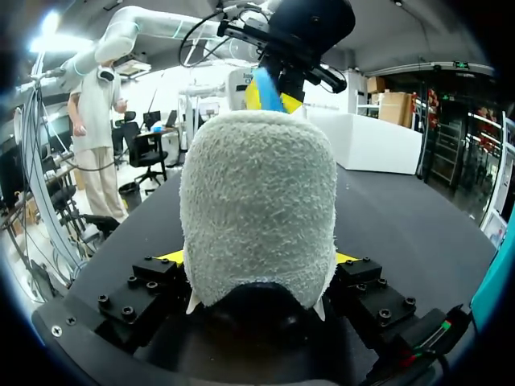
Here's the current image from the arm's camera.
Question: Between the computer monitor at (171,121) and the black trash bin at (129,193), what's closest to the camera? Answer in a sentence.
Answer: The black trash bin is nearer.

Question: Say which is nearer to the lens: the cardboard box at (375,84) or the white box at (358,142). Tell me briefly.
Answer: The white box, I think.

